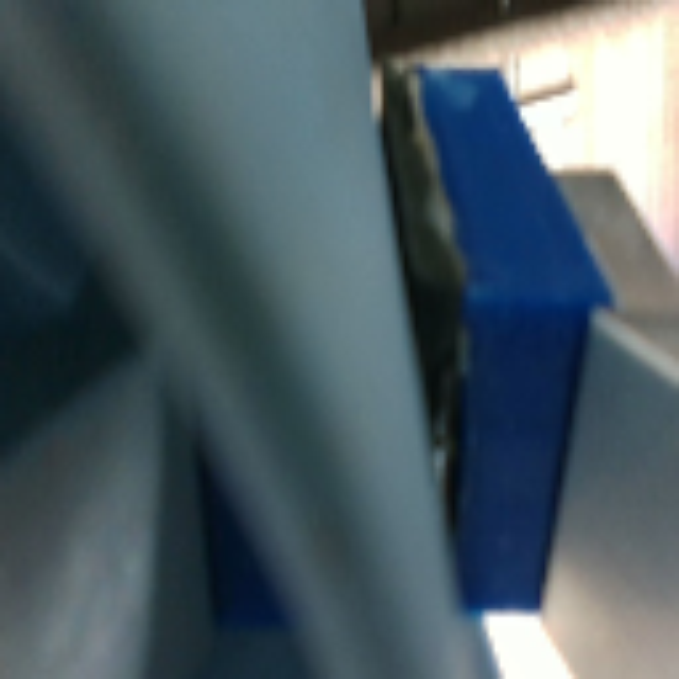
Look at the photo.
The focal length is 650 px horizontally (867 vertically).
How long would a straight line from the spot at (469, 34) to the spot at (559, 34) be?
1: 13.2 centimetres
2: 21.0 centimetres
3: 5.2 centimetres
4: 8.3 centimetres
4
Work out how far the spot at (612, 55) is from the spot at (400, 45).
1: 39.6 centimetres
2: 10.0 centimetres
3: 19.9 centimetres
3
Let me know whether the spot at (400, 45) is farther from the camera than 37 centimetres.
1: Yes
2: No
1
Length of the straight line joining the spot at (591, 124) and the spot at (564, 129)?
2.5 centimetres
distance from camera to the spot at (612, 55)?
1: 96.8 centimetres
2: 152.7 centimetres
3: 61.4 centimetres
3
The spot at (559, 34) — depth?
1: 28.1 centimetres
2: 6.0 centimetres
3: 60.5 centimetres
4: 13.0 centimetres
3
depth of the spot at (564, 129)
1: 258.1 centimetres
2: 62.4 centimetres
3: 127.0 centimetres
2
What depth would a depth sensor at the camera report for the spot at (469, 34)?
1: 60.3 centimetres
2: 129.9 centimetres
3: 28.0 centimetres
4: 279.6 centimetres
1
